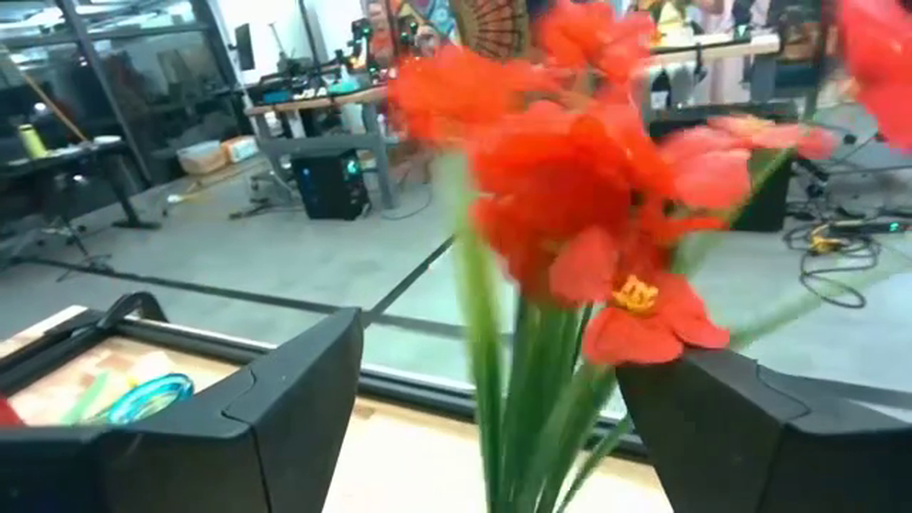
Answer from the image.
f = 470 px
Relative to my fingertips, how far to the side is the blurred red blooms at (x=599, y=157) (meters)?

right: 0.014 metres

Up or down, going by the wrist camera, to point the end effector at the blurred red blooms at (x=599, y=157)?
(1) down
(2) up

2

